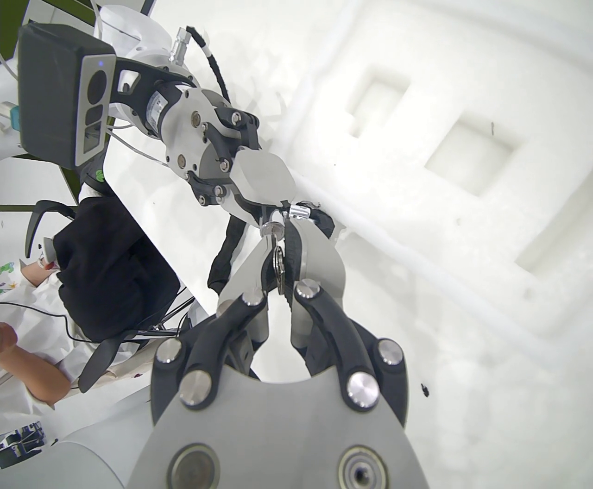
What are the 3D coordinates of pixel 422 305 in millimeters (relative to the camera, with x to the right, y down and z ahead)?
(137, 67, 219)

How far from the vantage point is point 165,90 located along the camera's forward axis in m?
0.181

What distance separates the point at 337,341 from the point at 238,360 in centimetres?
3.6

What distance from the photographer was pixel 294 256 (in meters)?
0.111

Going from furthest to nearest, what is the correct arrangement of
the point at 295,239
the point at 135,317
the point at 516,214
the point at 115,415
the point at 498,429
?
1. the point at 135,317
2. the point at 115,415
3. the point at 498,429
4. the point at 516,214
5. the point at 295,239

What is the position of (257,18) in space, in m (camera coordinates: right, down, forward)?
(-0.036, -0.276, 0.260)

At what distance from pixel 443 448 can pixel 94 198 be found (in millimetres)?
819

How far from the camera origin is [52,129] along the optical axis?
4.25 inches

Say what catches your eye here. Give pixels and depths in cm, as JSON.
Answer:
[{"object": "keyhole", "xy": [272, 228], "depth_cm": 15.2}, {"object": "key", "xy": [277, 265], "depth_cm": 11.5}]

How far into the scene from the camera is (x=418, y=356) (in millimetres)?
226

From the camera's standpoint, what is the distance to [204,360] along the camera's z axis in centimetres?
6.6

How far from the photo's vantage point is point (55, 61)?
0.292 ft

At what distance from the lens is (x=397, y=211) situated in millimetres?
189

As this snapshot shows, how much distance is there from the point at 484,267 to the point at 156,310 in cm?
73.2

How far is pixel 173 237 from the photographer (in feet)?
1.266

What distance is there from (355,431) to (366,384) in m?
0.011

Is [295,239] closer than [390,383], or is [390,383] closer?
[390,383]

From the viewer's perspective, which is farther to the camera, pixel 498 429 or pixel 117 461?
pixel 117 461
